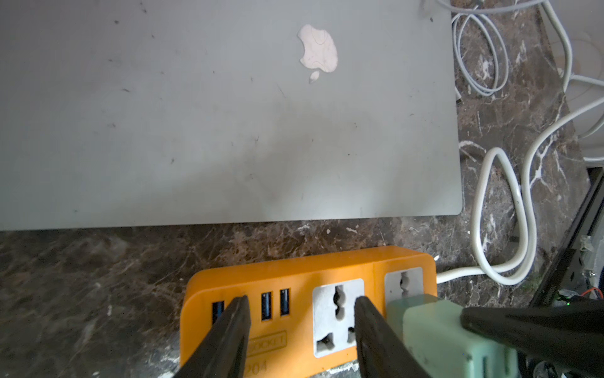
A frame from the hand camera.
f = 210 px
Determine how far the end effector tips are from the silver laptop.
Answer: 10.6 cm
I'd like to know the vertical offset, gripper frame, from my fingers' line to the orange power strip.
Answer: down by 2.1 cm
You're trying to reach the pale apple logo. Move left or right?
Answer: right
